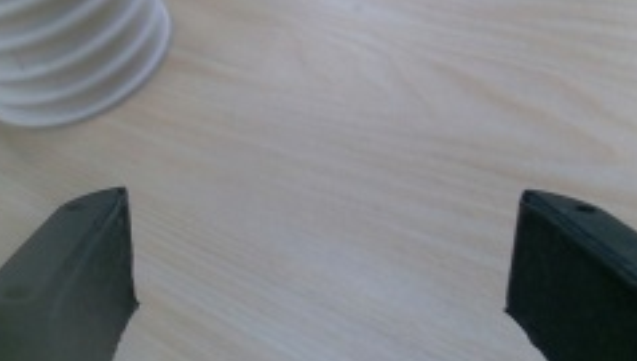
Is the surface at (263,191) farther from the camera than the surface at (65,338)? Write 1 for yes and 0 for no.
1

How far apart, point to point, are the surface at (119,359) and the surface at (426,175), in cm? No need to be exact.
roughly 11 cm

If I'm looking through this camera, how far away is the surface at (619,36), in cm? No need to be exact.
roughly 21 cm

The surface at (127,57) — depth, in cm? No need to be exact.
roughly 22 cm

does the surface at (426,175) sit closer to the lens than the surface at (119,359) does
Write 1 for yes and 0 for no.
0

